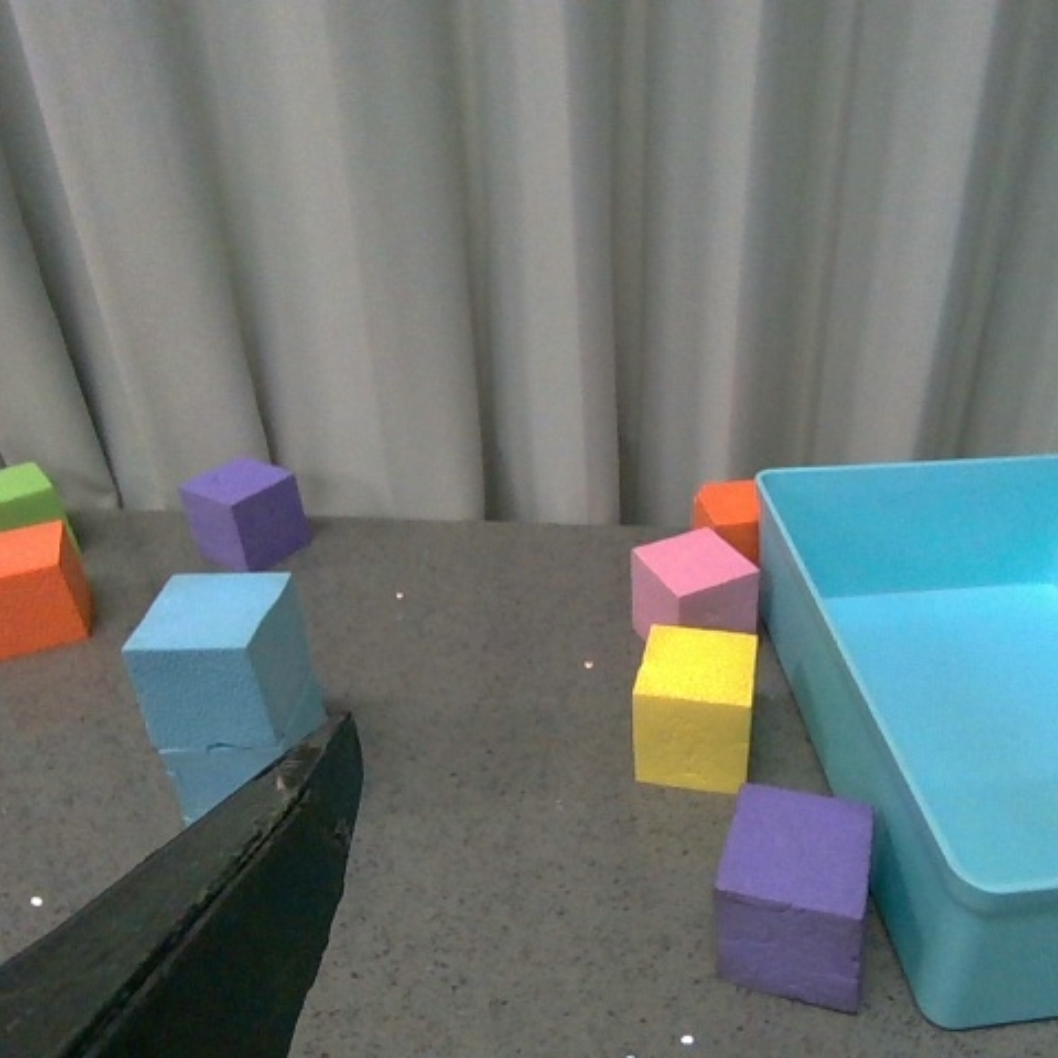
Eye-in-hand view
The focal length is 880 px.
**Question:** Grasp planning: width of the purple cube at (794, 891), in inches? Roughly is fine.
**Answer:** 2 in

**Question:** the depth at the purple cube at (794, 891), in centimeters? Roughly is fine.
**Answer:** 34 cm

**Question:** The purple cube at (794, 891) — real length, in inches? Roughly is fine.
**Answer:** 3 in

